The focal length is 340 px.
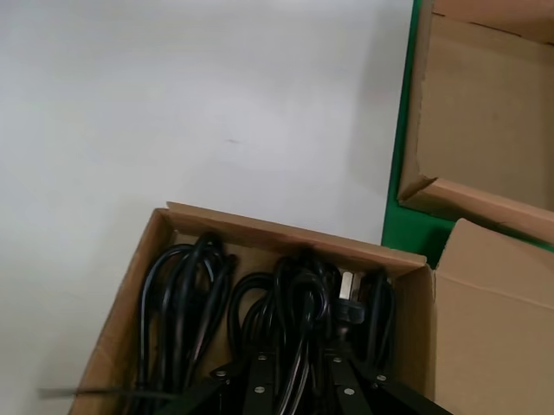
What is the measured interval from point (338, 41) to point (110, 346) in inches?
13.17

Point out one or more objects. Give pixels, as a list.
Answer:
- black cords [290, 303]

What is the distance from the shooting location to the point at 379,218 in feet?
0.95

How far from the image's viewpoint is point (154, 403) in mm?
202

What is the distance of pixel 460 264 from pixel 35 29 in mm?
417

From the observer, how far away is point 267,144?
0.985ft

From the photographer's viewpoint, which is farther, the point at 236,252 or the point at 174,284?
the point at 236,252

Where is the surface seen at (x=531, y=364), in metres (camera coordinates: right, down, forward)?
(0.177, 0.109, 0.235)

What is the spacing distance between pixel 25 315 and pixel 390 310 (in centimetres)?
25.8

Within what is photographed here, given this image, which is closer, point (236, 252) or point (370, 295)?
point (370, 295)

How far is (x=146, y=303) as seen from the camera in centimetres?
22.7

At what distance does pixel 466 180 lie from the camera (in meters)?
0.31

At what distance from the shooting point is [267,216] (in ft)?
0.92

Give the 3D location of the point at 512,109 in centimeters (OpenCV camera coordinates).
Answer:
(23.8, -10.2, 34.0)

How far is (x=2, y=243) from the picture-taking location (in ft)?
0.83

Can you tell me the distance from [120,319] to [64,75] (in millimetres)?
230

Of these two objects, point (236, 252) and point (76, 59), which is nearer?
point (236, 252)

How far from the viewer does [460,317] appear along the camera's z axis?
0.726ft
